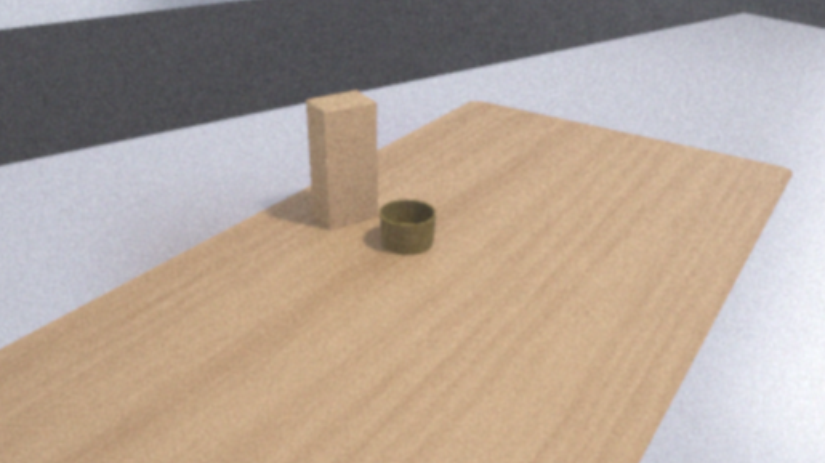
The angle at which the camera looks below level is 29 degrees.
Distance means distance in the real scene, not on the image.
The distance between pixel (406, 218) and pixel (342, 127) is 3 inches.
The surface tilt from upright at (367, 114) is 0 degrees.
